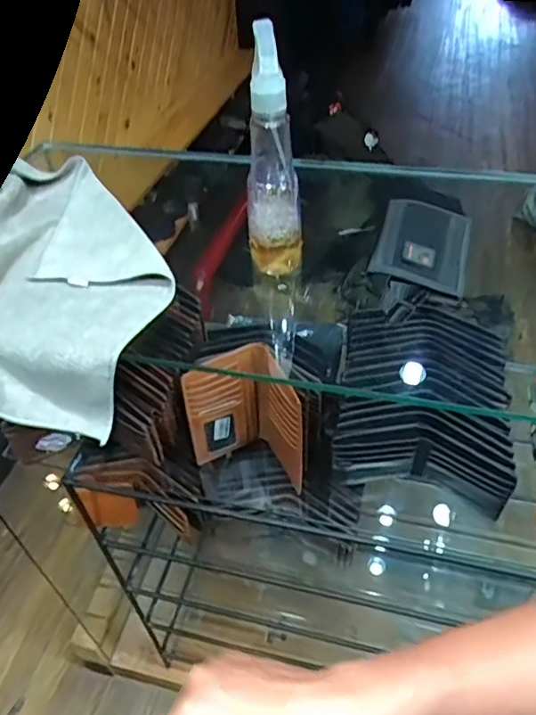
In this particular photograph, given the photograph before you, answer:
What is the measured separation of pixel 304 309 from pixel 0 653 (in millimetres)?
1230

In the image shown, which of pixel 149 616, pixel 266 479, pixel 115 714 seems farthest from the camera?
pixel 115 714

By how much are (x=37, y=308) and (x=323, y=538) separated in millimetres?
519

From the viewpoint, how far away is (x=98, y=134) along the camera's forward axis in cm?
181.8

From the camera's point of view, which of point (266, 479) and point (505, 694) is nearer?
point (505, 694)

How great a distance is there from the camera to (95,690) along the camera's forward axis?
1.343m

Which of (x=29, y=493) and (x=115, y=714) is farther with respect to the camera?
(x=29, y=493)

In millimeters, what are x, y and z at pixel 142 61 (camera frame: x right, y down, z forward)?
(-434, -1024, 1942)

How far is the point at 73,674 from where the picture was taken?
4.461 ft

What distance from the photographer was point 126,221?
63.4cm

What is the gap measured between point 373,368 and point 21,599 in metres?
1.266

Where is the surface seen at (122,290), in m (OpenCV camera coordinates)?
(-0.144, -0.067, 0.555)

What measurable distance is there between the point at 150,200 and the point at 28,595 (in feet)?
4.561

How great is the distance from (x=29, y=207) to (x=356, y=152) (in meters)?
1.987

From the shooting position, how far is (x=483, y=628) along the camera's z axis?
38.3 cm

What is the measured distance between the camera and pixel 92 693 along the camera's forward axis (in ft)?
4.393

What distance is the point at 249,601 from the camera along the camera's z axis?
3.295 feet

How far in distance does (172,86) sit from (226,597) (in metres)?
1.830

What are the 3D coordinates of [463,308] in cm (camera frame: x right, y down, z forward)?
(73.2, -18.2, 209.8)

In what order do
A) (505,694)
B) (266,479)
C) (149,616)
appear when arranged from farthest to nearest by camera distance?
(149,616) > (266,479) > (505,694)

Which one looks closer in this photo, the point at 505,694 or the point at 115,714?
the point at 505,694

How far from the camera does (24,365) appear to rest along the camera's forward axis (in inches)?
20.63

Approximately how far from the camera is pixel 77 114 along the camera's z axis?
1.721 meters
